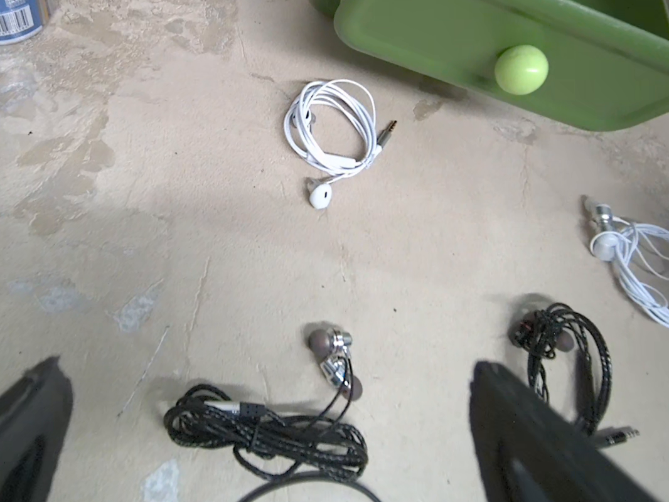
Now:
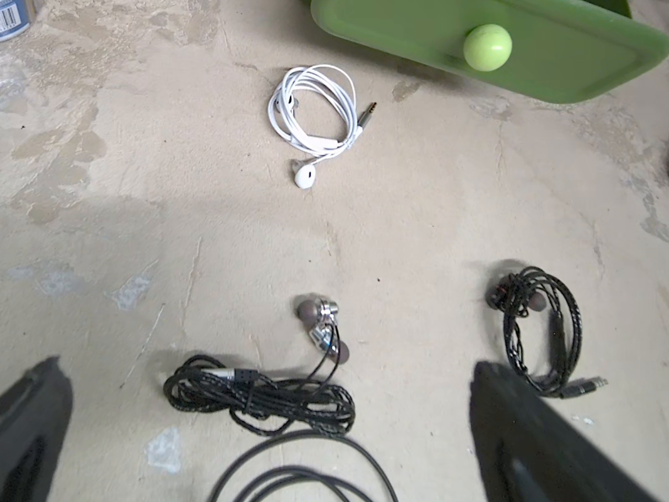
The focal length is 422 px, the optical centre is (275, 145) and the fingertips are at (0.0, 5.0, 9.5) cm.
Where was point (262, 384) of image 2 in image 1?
[269, 421]
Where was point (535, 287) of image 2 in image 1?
[562, 326]
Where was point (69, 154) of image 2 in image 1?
[77, 162]
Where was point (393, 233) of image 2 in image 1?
[411, 260]
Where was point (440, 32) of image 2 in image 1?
[470, 51]
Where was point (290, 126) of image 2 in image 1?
[306, 142]
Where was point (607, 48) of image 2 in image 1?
[650, 75]
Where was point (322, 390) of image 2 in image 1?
[333, 429]
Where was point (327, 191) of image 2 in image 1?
[343, 212]
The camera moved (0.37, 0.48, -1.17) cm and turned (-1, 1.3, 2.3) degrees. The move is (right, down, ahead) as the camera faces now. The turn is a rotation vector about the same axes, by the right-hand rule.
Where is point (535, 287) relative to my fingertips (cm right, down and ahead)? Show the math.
Match in image 1: (562, 326)
Lens distortion: small
Corrected for the turn = (562, 326) rotated by (1, -1.3, -2.3) degrees = (553, 304)
Shift in x = 553 − 535 = 18 px
Pixels from centre = 553 − 275 = 278 px
Depth = (focal length × move right − pixels from centre × move ahead) ÷ shift = (422 × 0.37 − 278 × (-1.17)) ÷ 18 = (156.14 − (-325.26)) ÷ 18 = 481.4 ÷ 18 = 26.7 cm
Right of the camera ≈ 16.5 cm
Down from the camera ≈ 8.5 cm
Offset = (right, down, depth) − fingertips = (16.5, 8.5, 26.7) − (0.0, 5.0, 9.5) = (16.5, 3.5, 17.2) cm
Between the fingers? no
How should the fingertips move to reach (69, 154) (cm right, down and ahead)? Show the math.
Match in image 1: (77, 162)
Lens distortion: small
Corrected for the turn = (77, 162) rotated by (1, -1.3, -2.3) degrees = (66, 163)
Shift in y = 163 − 154 = 9 px, too small to triangulate
Estimated depth ≈ 24.3 cm
Right of the camera = (x − centre x) × depth ÷ focal length = (69 − 275) × 24.3 ÷ 422 = -11.9 cm
Down from the camera = (y − centre y) × depth ÷ focal length = (154 − 145) × 24.3 ÷ 422 = 0.5 cm
Offset = (right, down, depth) − fingertips = (-11.9, 0.5, 24.3) − (0.0, 5.0, 9.5) = (-11.9, -4.5, 14.8) cm
Between the fingers? no
